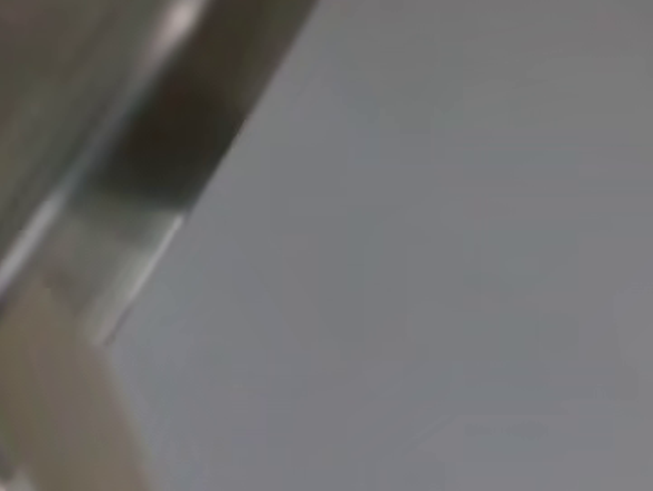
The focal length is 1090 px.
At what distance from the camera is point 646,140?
0.72 meters

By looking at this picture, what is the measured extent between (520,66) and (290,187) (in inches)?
8.00

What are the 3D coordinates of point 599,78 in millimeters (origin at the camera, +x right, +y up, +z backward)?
(186, 113, -739)

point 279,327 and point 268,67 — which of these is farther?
point 279,327

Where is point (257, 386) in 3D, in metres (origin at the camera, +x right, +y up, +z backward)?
(-0.034, -0.070, -0.546)

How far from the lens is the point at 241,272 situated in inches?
22.51

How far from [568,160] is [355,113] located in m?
0.14

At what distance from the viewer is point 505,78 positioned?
723mm

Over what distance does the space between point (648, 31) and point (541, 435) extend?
13.24 inches

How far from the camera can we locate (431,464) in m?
0.55

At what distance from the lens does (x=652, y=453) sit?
0.58 meters

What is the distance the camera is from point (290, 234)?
600mm

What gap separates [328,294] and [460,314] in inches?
3.10

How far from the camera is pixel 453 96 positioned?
2.320ft

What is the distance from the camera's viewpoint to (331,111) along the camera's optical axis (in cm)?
68.7

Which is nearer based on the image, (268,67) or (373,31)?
(268,67)

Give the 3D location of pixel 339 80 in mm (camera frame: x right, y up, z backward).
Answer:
(8, 106, -698)

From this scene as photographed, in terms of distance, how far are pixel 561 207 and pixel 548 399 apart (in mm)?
155

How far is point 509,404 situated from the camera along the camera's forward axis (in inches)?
22.54

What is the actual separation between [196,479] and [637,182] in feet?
1.16
